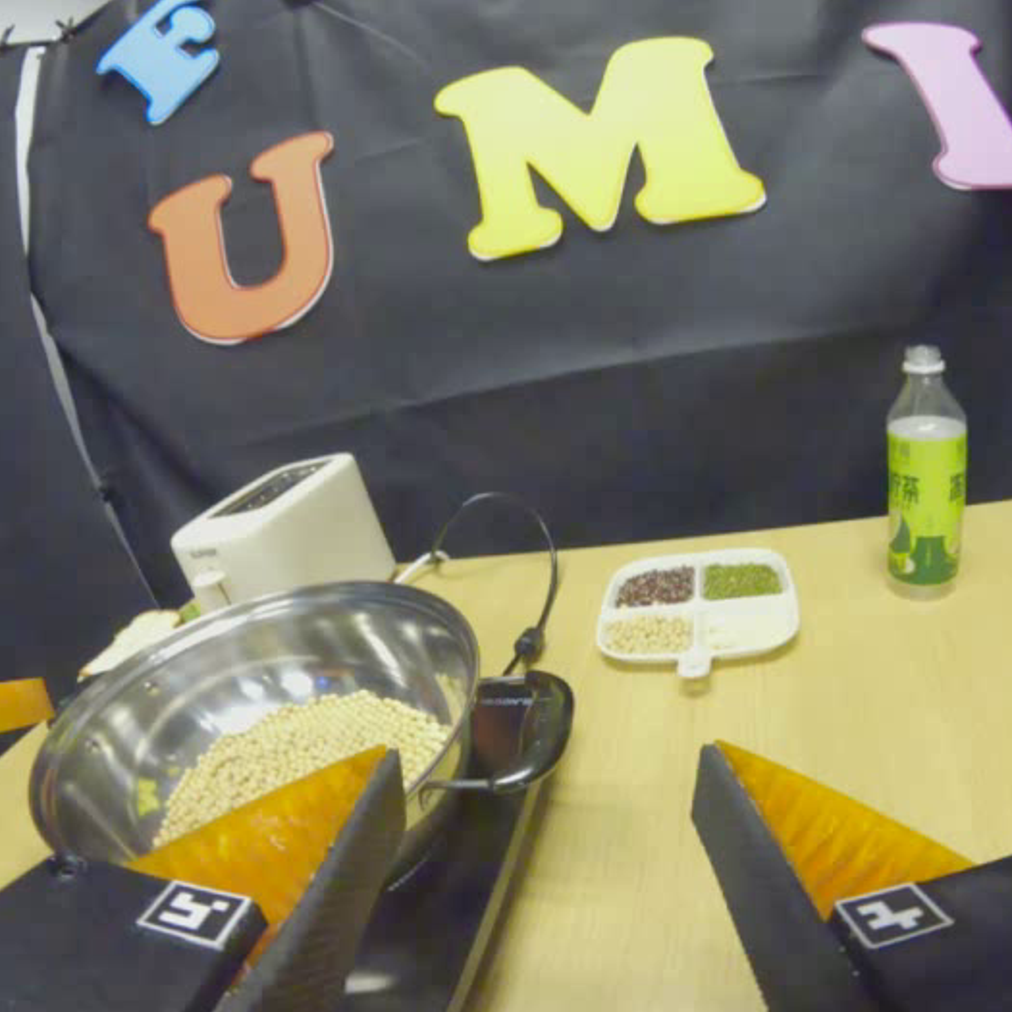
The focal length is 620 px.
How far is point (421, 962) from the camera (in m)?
0.20
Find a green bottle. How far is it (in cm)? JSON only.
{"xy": [930, 423], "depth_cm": 37.0}
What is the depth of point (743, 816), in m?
0.10
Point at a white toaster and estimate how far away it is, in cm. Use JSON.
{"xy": [286, 532], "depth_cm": 48.6}
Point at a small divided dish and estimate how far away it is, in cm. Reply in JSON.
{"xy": [706, 625], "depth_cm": 45.5}
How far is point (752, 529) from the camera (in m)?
0.72
